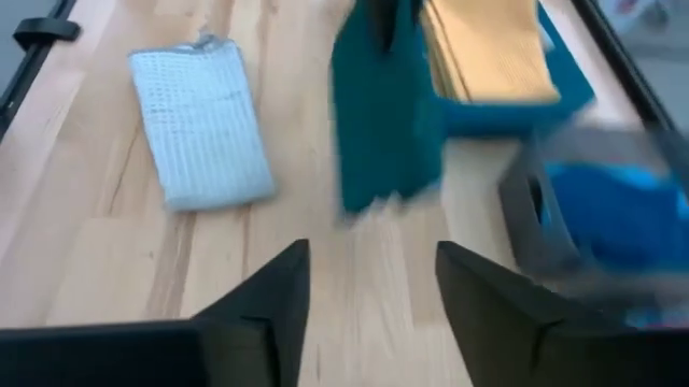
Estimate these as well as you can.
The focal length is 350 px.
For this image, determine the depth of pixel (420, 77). About 171 mm
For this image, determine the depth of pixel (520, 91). About 381 mm
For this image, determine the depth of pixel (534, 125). About 384 mm
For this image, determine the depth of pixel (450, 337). About 294 mm
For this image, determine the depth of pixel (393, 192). About 203 mm
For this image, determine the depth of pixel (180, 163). About 312 mm
